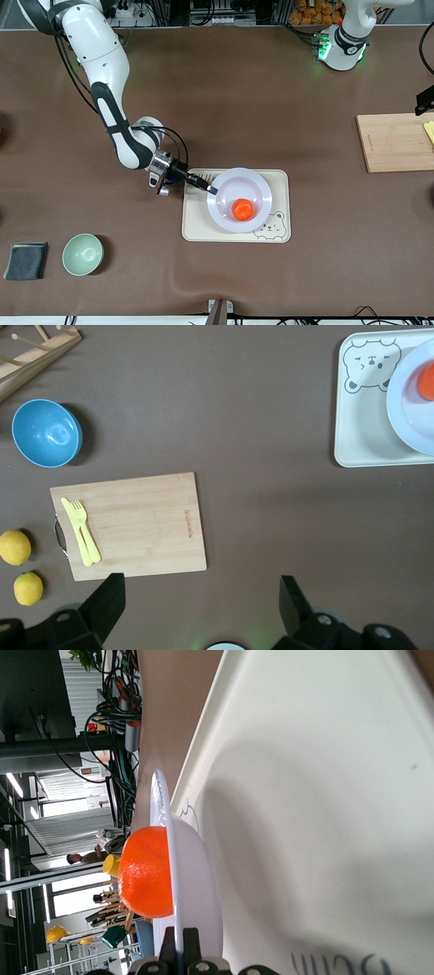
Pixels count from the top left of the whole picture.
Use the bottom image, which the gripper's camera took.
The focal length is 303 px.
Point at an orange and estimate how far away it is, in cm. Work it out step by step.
Pixel: (147, 883)
Endpoints: (141, 828), (147, 918)
Apparent size = sqrt((147 - 141)^2 + (918 - 828)^2) = 90 px
Physical size: about 6.4 cm
Depth = focal length * physical size / apparent size = 303 * 6.4 / 90 = 21.5 cm
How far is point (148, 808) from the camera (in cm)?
67.4
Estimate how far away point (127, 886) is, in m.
0.204
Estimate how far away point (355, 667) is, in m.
0.110
